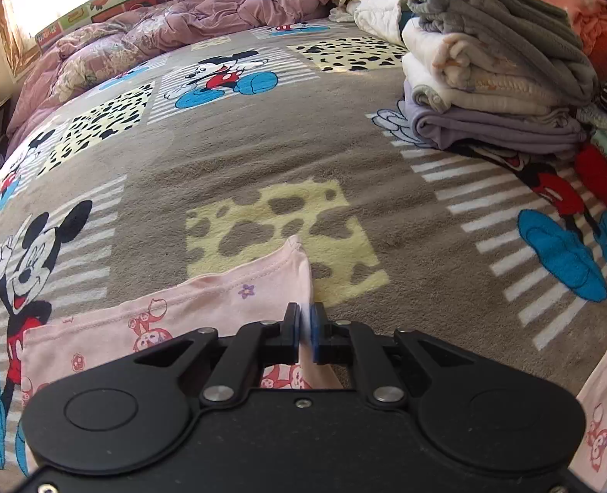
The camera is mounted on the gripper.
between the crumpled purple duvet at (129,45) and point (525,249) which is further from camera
That's the crumpled purple duvet at (129,45).
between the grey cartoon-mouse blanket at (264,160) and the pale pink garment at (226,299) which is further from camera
That's the grey cartoon-mouse blanket.
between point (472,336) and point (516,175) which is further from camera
That's point (516,175).
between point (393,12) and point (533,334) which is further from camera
That's point (393,12).
